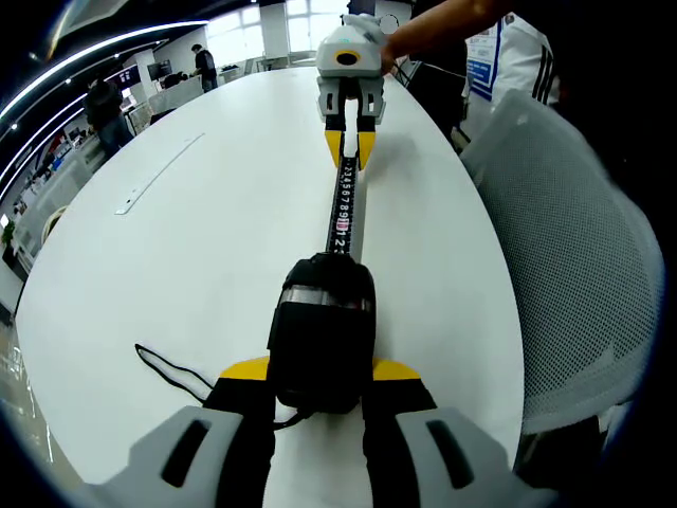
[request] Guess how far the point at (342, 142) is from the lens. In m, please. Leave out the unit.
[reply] 0.247
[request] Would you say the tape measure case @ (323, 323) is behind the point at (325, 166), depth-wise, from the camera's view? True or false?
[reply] False
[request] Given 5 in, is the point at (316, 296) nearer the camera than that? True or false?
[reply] True
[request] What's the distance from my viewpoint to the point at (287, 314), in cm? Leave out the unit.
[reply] 9.2
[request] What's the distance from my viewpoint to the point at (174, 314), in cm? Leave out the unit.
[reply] 17.2
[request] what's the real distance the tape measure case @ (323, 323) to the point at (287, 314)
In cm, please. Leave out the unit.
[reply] 1.6
